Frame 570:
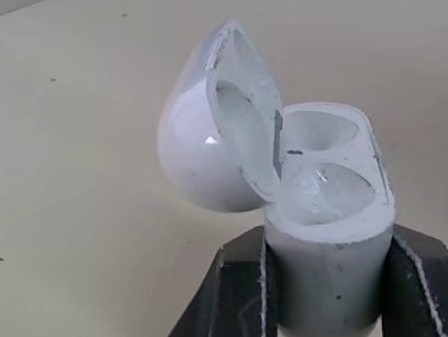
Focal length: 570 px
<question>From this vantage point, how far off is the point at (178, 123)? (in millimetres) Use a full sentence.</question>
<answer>The z-distance from the camera to the point at (178, 123) is 76 millimeters.</answer>
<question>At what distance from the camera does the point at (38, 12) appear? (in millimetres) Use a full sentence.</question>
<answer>From the viewpoint of this photo, the point at (38, 12) is 299 millimeters away.</answer>
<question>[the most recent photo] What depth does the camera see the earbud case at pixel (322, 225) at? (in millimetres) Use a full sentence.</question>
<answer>Looking through the camera, the earbud case at pixel (322, 225) is about 80 millimeters away.</answer>
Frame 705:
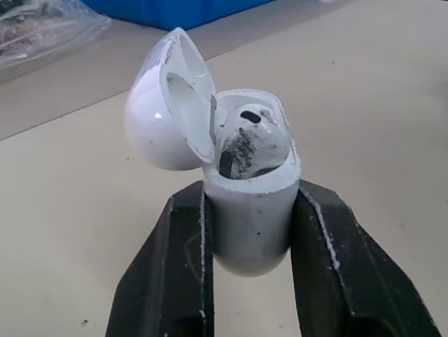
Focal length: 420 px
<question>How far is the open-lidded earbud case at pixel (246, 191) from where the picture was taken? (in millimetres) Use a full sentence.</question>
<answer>The distance between the camera and the open-lidded earbud case at pixel (246, 191) comes out to 76 millimeters.</answer>
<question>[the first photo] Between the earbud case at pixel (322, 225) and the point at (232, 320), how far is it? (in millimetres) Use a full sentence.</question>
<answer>The earbud case at pixel (322, 225) lies at a distance from the point at (232, 320) of about 21 millimeters.</answer>
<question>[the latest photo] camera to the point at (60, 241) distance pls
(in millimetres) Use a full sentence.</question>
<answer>Along the camera's viewing axis, the point at (60, 241) is 169 millimeters out.</answer>
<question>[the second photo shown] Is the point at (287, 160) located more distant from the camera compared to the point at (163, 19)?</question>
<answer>nope</answer>
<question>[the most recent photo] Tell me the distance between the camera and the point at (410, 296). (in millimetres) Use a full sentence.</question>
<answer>The camera sees the point at (410, 296) at a depth of 64 millimeters.</answer>
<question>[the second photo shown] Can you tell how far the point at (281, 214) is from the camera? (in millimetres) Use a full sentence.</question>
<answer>From where the picture was taken, the point at (281, 214) is about 82 millimeters away.</answer>
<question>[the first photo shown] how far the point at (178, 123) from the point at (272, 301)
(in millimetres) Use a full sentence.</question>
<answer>The vector from the point at (178, 123) to the point at (272, 301) has a length of 26 millimeters.</answer>
